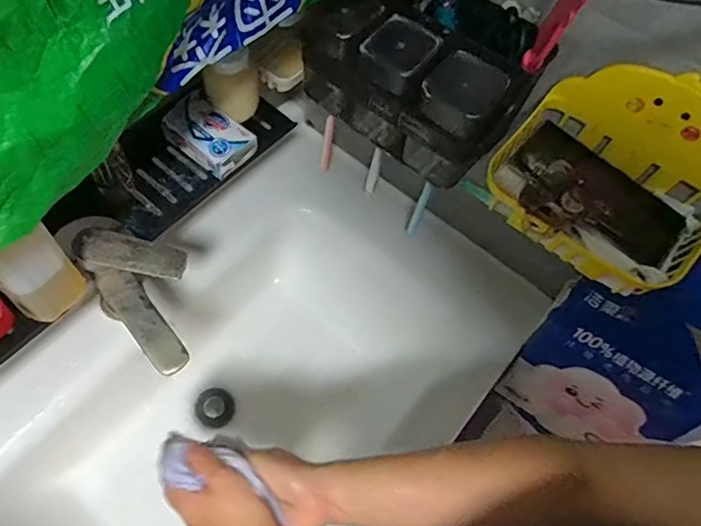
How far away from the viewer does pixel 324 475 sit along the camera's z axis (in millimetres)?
456

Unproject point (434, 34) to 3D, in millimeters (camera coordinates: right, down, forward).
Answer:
(76, -215, 488)

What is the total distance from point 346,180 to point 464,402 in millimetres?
363

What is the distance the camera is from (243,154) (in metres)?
0.581

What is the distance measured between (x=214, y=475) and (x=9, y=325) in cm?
25.4

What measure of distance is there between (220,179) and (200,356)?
0.288 metres

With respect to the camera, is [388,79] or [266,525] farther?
[388,79]

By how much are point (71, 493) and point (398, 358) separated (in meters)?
0.485

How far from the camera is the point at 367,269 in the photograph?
792 millimetres

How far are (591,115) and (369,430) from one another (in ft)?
1.657

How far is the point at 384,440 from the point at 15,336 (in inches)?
20.28

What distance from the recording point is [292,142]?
764 mm

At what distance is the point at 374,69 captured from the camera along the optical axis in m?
0.487

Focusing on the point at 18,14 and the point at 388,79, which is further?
the point at 388,79

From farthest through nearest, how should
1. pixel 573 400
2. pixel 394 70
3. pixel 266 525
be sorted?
pixel 573 400 → pixel 394 70 → pixel 266 525

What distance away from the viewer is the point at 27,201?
0.303m

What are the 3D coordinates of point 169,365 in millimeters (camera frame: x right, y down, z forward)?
(-186, 104, 501)

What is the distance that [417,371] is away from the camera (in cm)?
77.5

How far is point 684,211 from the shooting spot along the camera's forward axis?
533 mm

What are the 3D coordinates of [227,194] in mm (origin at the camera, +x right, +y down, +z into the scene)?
(-197, -108, 784)

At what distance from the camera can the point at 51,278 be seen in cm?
43.8

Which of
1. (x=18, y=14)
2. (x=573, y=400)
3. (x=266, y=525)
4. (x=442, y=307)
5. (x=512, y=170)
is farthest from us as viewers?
(x=442, y=307)
